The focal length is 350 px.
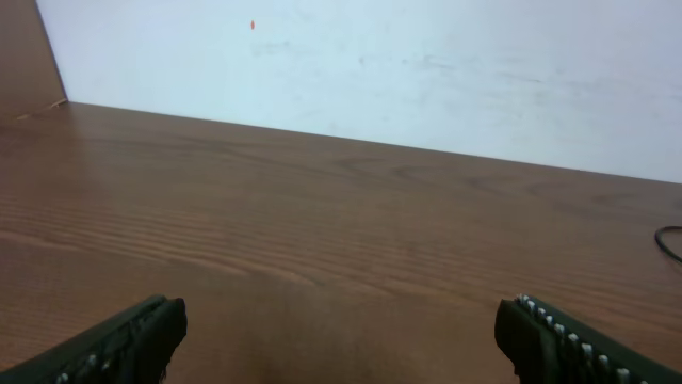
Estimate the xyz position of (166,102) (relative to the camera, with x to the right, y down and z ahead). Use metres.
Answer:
(-0.315, -0.159, 0.611)

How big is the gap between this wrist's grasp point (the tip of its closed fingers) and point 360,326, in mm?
206

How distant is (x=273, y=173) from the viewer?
0.485m

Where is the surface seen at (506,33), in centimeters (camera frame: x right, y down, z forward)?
(24.3, -23.7, 51.1)

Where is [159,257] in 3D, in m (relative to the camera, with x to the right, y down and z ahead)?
(-0.175, 0.062, 0.327)

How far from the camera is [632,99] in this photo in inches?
21.48

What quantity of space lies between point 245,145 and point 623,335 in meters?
0.514

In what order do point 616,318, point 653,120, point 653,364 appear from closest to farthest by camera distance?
point 653,364
point 616,318
point 653,120

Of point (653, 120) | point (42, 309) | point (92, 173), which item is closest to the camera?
point (42, 309)

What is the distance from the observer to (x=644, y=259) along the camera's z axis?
407 millimetres

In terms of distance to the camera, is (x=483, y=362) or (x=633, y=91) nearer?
(x=483, y=362)

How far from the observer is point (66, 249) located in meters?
0.322

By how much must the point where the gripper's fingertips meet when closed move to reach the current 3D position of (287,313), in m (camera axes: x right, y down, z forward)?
(-0.046, 0.067, 0.194)

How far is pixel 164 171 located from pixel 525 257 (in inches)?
18.14

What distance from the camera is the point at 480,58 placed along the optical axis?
0.531 m

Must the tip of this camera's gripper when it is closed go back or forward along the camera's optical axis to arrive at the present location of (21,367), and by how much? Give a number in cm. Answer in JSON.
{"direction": "back", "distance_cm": 3.7}

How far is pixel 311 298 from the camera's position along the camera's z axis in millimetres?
305

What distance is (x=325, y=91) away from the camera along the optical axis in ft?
1.889

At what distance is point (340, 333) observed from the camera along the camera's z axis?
278 mm

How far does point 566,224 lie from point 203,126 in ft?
1.892

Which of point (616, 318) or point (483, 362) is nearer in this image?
point (483, 362)

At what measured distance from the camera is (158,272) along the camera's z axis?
1.018 feet

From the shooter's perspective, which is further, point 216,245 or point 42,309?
point 216,245

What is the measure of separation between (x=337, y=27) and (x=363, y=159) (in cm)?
20.5

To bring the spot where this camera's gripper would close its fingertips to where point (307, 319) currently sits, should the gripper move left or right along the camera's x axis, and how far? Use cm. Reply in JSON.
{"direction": "left", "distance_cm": 2.9}

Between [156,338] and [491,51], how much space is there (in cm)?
57.6

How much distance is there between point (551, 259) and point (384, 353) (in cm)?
24.1
